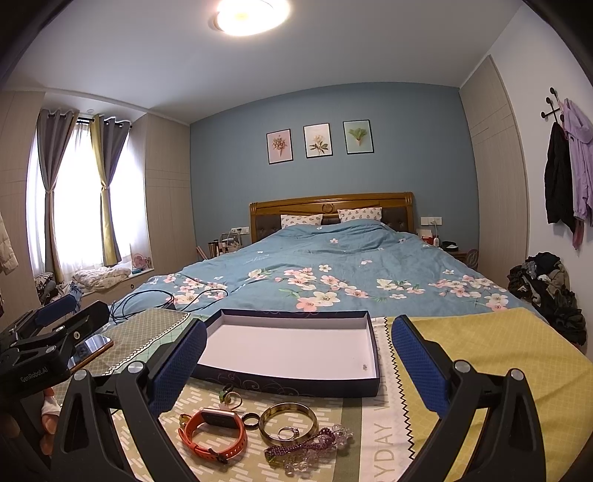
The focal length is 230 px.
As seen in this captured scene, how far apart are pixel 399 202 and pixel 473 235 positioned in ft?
3.386

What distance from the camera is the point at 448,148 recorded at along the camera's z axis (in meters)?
1.936

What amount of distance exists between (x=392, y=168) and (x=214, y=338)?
240.9cm

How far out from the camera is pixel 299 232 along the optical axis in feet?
7.098

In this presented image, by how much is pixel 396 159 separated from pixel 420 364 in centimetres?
255.2

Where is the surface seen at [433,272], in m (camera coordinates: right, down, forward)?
(0.640, 0.075, 0.939)

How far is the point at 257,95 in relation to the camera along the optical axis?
7.413 feet

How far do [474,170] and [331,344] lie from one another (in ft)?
8.981

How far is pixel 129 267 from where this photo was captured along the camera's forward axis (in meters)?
2.133

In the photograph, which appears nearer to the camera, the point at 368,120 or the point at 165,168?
the point at 368,120

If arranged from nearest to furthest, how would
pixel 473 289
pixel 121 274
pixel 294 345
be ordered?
1. pixel 294 345
2. pixel 473 289
3. pixel 121 274

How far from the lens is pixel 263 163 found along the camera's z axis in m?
2.551

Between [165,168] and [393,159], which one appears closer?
[393,159]

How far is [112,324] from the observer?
0.684m

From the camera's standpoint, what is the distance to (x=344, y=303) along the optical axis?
677mm

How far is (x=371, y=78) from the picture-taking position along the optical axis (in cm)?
192.1

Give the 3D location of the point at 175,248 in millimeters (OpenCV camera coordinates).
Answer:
(-1567, -111, 2630)

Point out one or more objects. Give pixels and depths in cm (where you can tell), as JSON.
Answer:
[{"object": "shallow dark-blue box", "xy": [293, 384], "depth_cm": 24.1}, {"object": "phone", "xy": [91, 349]}, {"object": "orange watch", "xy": [213, 432], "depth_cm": 18.3}, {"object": "beaded bracelet", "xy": [308, 447]}, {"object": "gold bangle", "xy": [288, 426]}]
